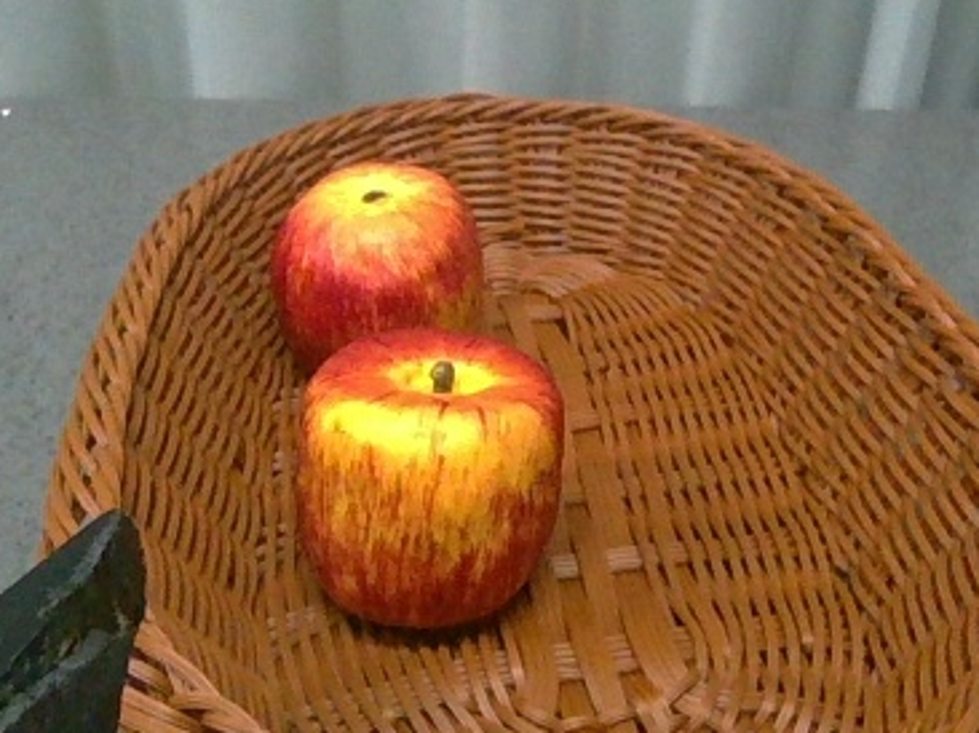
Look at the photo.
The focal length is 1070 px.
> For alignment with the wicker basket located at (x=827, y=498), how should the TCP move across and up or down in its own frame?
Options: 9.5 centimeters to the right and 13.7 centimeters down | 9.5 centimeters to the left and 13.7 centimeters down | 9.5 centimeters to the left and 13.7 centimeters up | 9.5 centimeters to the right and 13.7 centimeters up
9.5 centimeters to the right and 13.7 centimeters down
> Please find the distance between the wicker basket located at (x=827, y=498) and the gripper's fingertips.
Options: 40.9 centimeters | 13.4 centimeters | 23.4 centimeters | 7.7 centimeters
23.4 centimeters
